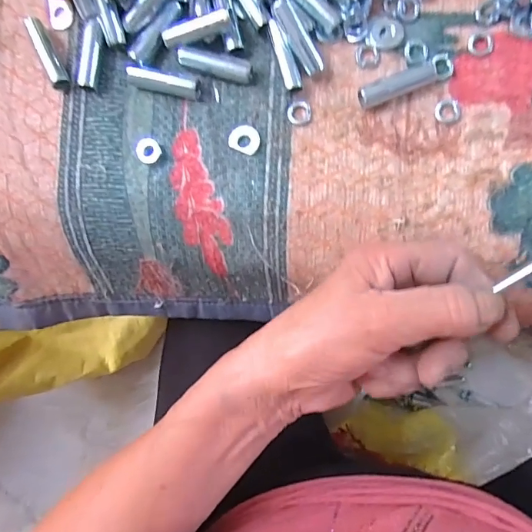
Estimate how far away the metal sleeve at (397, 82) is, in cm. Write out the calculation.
Opposite edges: (359, 100), (435, 69)
Real size ~ 4.7 cm
Size in pixels = sqrt((435 - 359)**2 + (100 - 69)**2) = 82 px
Focal length ~ 430 px
Distance from the camera = focal length * real size / size in pixels = 430 * 4.7 / 82 = 24.6 cm
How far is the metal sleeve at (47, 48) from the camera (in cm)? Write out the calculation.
Opposite edges: (27, 17), (65, 89)
Real size ~ 4.9 cm
Size in pixels = sqrt((65 - 27)**2 + (89 - 17)**2) = 81 px
Distance from the camera = focal length * real size / size in pixels = 430 * 4.9 / 81 = 26.0 cm
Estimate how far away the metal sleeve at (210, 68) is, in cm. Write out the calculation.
Opposite edges: (177, 54), (252, 74)
Real size ~ 4.6 cm
Size in pixels = sqrt((252 - 177)**2 + (74 - 54)**2) = 78 px
Distance from the camera = focal length * real size / size in pixels = 430 * 4.6 / 78 = 25.4 cm
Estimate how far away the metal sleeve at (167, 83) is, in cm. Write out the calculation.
Opposite edges: (127, 75), (200, 91)
Real size ~ 4.4 cm
Size in pixels = sqrt((200 - 127)**2 + (91 - 75)**2) = 75 px
Distance from the camera = focal length * real size / size in pixels = 430 * 4.4 / 75 = 25.2 cm
